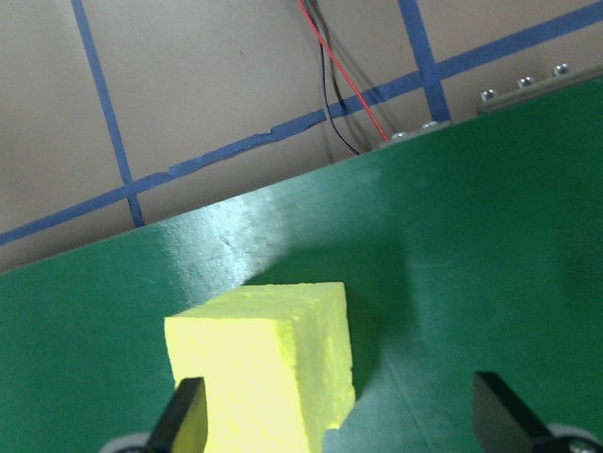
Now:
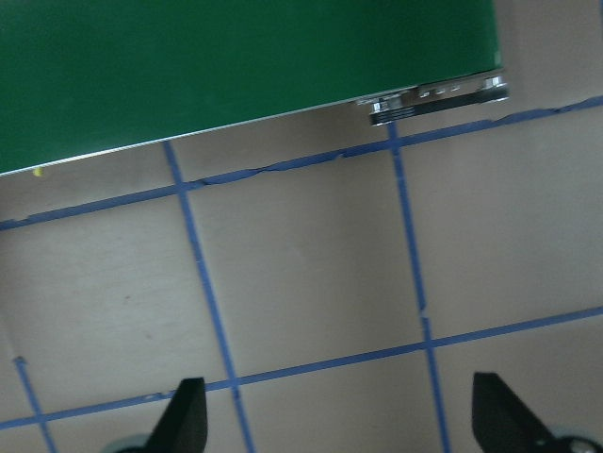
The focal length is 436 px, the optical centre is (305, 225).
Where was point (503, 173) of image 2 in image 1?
out of view
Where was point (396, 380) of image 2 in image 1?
out of view
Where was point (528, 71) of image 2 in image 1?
out of view
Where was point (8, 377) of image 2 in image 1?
out of view
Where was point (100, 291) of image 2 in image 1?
out of view
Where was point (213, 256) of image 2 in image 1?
out of view
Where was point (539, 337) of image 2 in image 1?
out of view
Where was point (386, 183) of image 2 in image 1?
out of view
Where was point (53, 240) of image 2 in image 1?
out of view
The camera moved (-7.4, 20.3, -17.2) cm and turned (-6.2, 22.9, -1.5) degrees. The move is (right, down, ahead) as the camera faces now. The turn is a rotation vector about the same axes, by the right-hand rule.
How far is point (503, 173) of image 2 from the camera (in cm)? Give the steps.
Match in image 1: out of view, so can't triangulate
Depth ~ 48.4 cm
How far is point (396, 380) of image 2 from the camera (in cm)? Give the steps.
Match in image 1: out of view, so can't triangulate
Depth ~ 53.4 cm
